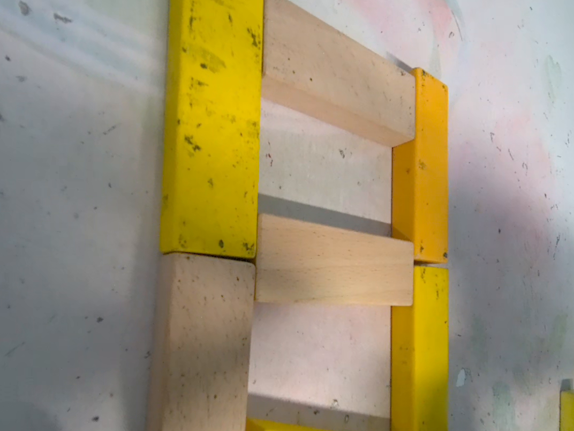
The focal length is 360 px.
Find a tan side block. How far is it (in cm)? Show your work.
Location: (192, 410)
Edge pixels: (147, 407), (246, 416)
Apparent span = sqrt((246 - 147)^2 + (416 - 407)^2) = 99 px
Actual span: about 3.1 cm
Depth = focal length * actual span / apparent span = 360 * 3.1 / 99 = 11.3 cm
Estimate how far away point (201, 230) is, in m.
0.11
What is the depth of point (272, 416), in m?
0.14
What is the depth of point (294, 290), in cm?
13.3
